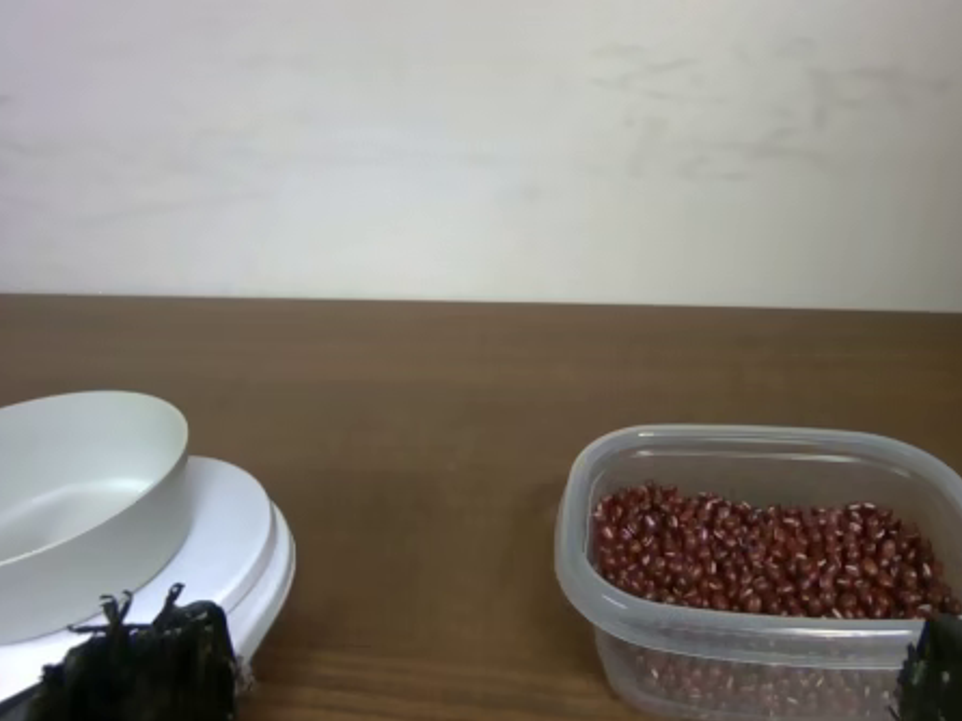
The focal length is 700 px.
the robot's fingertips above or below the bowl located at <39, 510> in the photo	below
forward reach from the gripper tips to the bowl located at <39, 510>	19.1 centimeters
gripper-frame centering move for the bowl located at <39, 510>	left 24.7 centimeters, down 11.1 centimeters
